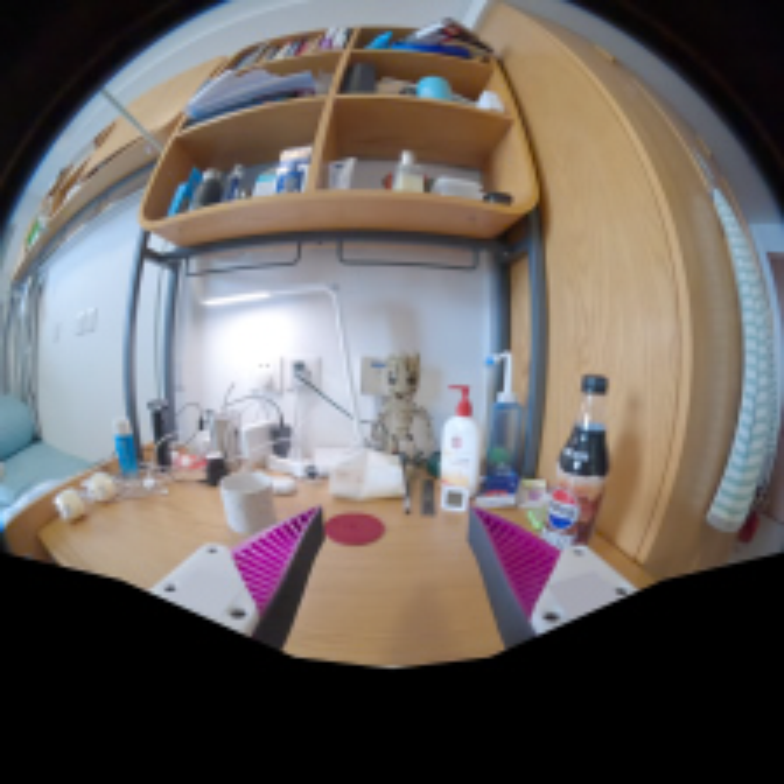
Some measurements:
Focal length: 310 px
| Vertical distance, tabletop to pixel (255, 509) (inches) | 1.6 |
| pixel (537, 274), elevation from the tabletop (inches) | 16.7 |
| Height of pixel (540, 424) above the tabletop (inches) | 4.9 |
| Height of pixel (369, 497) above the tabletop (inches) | 0.0 |
